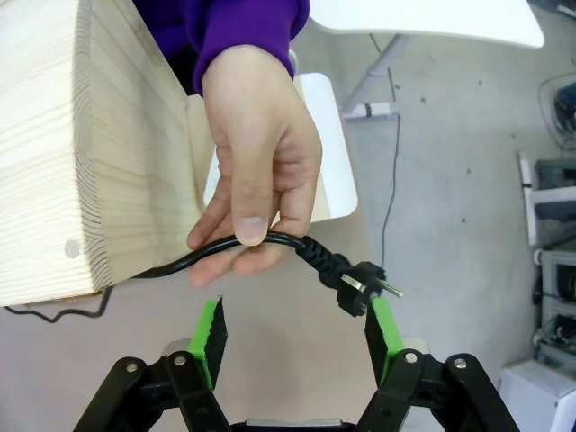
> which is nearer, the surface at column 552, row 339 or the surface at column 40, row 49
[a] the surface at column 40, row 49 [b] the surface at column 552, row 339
[a] the surface at column 40, row 49
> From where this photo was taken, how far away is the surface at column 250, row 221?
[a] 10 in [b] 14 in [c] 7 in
[c] 7 in
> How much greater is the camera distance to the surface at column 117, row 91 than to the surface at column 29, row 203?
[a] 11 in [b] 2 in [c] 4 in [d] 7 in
[b] 2 in
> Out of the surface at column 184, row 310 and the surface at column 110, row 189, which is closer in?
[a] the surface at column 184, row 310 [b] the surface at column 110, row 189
[b] the surface at column 110, row 189
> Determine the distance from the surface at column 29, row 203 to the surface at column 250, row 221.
4 in
